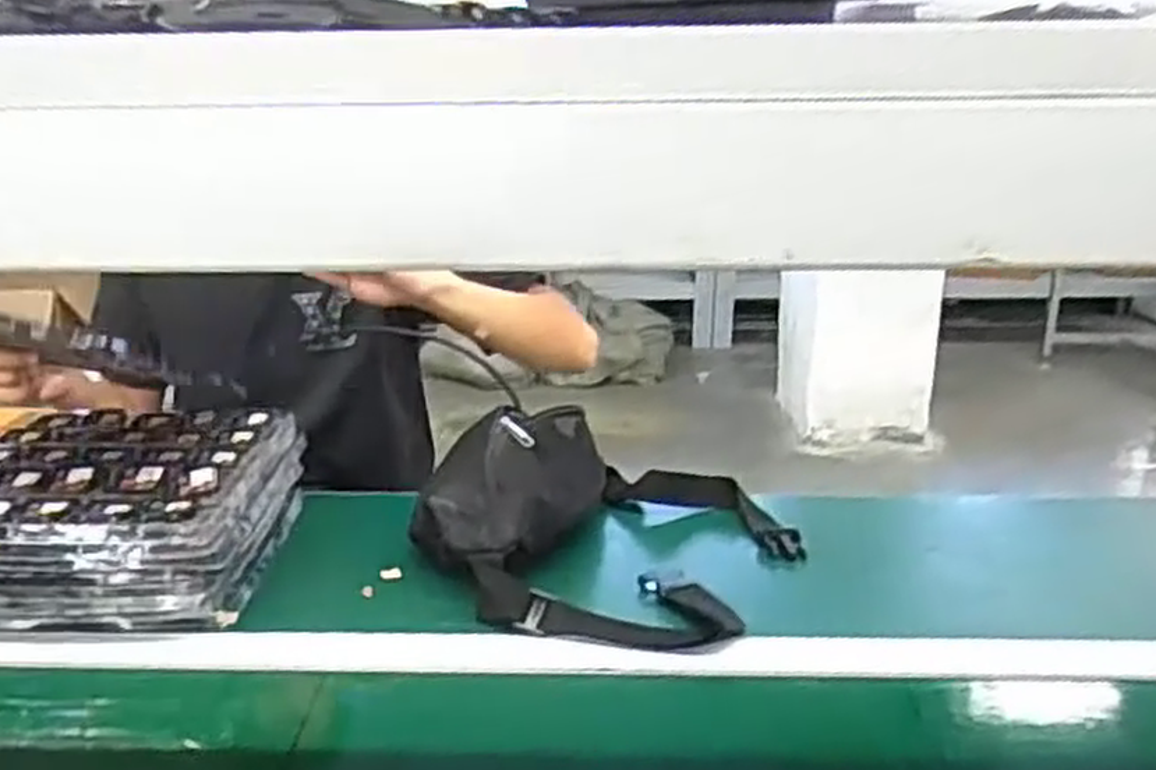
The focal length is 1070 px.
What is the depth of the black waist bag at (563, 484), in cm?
93.0
